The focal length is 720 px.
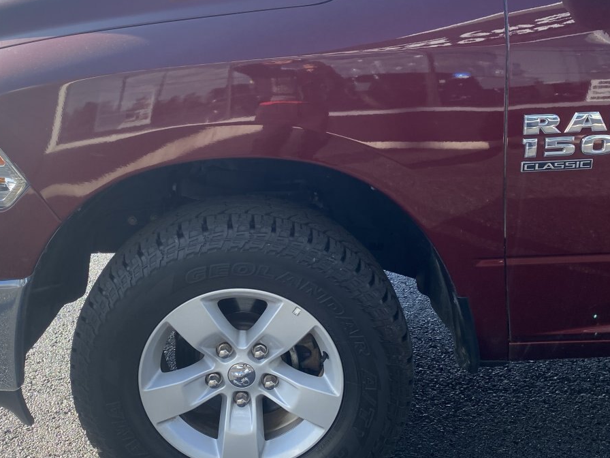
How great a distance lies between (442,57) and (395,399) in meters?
0.92

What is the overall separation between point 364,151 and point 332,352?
0.56 m

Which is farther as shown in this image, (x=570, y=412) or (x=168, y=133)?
(x=570, y=412)

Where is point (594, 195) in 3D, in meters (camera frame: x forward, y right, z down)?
(1.81, 0.71, -0.08)

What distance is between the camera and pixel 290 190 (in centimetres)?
218

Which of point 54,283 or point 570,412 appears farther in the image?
point 570,412

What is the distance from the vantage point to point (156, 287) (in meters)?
1.84

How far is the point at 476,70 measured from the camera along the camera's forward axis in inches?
67.7

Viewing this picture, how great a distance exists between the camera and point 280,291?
1.88 meters

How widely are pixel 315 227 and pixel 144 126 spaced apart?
0.53 m

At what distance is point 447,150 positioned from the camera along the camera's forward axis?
1.77m

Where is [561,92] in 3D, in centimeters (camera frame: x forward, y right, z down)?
(172, 60, -32)

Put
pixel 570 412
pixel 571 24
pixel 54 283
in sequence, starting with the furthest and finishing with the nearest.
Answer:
pixel 570 412
pixel 54 283
pixel 571 24

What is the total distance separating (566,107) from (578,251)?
39cm

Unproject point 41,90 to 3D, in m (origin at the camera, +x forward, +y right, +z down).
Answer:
(1.70, -0.64, -0.34)

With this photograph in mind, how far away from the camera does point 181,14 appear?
175cm

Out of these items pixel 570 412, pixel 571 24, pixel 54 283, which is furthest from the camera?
pixel 570 412

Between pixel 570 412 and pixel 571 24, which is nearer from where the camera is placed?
pixel 571 24

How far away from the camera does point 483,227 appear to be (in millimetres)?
1862

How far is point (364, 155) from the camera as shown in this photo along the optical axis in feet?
5.80

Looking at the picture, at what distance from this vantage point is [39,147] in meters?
1.72

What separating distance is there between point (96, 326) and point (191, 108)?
639 millimetres

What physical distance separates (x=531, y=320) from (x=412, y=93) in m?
0.71
